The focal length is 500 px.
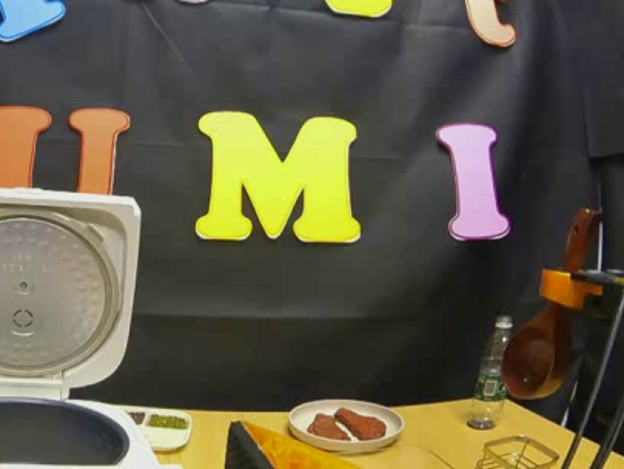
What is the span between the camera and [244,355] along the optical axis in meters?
0.972

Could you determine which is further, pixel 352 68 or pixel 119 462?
pixel 352 68

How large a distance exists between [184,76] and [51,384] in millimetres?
779

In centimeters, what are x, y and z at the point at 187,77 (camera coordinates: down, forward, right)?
(-37.9, 97.2, -24.9)

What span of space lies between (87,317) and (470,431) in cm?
69.5

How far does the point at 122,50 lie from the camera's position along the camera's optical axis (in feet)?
3.028

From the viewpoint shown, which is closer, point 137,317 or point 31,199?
point 31,199

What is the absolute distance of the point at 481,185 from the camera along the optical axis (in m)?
1.109

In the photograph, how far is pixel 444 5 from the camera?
1.143 metres

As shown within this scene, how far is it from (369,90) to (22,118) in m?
0.769

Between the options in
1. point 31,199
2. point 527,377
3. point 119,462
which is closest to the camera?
point 119,462

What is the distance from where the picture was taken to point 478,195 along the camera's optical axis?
1105mm

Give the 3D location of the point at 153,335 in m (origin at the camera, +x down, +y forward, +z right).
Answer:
(0.232, 0.920, -0.306)

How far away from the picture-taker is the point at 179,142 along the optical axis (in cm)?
96.4

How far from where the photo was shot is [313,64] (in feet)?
3.464

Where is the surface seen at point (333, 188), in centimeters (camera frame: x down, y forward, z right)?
(-10.8, 105.3, 4.9)

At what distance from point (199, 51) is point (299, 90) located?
239 millimetres

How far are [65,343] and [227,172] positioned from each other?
62.0 centimetres

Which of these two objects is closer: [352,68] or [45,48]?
[45,48]

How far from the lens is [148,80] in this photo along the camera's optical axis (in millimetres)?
944

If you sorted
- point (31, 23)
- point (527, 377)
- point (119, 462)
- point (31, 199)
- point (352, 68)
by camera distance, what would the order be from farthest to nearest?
point (352, 68) > point (31, 23) > point (527, 377) > point (31, 199) > point (119, 462)

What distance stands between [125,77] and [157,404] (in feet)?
2.563

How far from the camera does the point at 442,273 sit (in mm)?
1089
